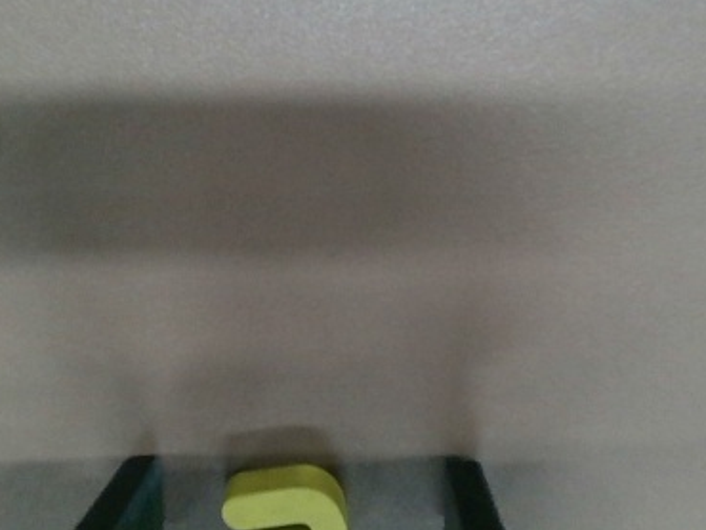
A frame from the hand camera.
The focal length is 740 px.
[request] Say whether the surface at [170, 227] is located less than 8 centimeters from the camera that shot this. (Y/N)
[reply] N
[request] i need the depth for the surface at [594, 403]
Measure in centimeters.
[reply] Close to 15.1 centimeters.
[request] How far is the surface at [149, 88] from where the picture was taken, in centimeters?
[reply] The camera is 13.0 centimeters from the surface at [149, 88].
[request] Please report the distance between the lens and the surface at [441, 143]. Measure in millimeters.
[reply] About 134 millimeters.
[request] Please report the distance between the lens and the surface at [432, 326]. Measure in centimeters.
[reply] 14.5 centimeters.
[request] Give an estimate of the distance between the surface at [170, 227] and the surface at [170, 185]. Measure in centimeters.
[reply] They're about 0.8 centimeters apart.
